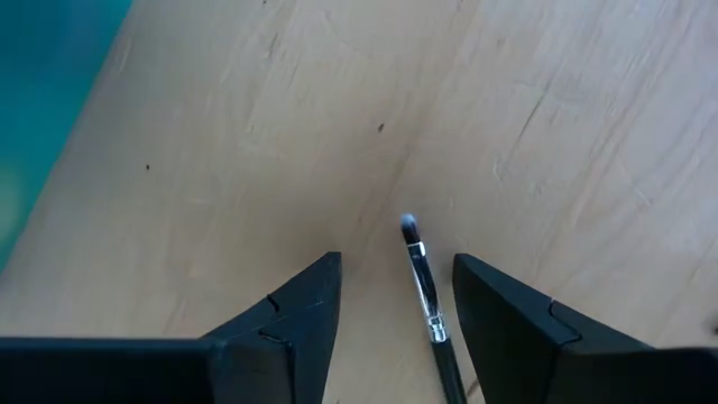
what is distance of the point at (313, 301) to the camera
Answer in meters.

Around 0.074 meters

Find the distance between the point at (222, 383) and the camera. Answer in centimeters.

Around 3.8 centimeters

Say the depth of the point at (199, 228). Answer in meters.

Around 0.105 meters

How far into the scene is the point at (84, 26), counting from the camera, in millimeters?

Around 88 millimeters

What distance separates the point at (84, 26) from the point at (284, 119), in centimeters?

Around 5.2 centimeters

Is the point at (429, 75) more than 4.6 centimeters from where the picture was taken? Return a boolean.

True

